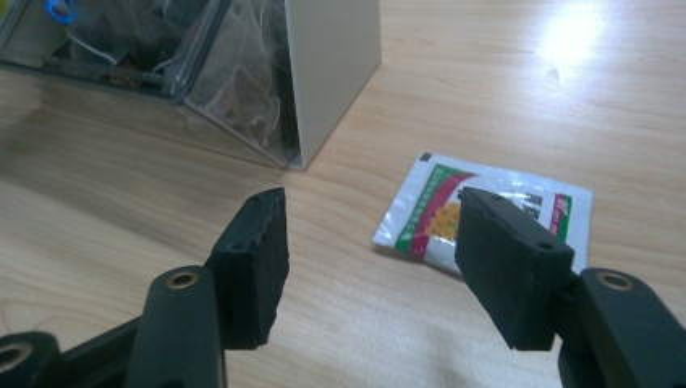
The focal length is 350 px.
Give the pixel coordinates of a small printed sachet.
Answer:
[439,217]

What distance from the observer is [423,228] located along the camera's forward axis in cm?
15.7

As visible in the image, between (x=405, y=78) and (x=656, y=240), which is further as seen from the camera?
(x=405, y=78)

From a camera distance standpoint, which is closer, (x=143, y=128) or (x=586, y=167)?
(x=586, y=167)

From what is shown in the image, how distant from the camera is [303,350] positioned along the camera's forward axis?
0.139 meters

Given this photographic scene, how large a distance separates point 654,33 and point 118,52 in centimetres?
34.4

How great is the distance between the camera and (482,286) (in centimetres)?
8.2

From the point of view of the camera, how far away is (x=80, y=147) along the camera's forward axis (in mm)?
247

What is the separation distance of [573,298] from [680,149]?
0.594 ft

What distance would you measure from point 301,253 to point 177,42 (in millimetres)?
129

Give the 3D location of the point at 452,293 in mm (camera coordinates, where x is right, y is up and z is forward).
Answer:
(46, -42, 147)

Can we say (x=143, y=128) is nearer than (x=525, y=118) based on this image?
No

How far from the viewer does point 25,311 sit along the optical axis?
165mm

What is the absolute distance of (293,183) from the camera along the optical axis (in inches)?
7.83

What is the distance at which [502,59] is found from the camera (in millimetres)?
255

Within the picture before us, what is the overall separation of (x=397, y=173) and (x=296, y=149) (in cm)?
5.8

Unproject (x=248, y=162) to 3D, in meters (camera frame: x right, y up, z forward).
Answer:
(-0.057, 0.019, 0.215)

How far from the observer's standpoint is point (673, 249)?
147mm
